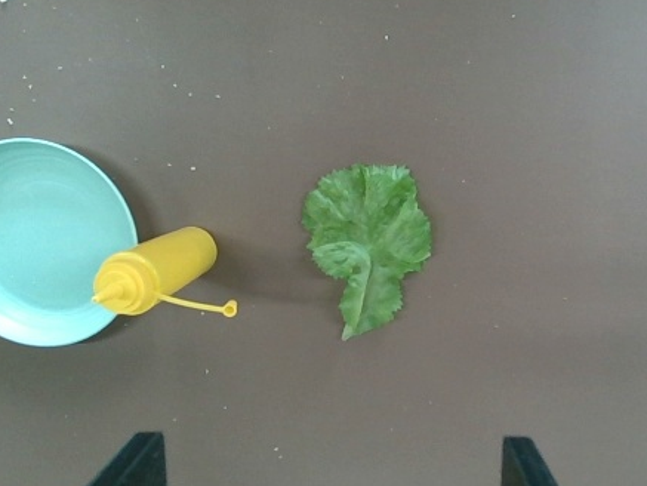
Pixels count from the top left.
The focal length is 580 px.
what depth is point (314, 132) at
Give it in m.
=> That's 0.535 m.
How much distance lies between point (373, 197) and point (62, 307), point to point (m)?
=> roughly 0.327 m
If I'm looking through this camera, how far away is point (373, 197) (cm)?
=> Approximately 52.7 cm.
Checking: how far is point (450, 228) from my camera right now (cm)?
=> Approximately 53.5 cm.
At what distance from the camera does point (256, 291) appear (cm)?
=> 57.0 cm or so.
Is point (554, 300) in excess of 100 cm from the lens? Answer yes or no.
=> No
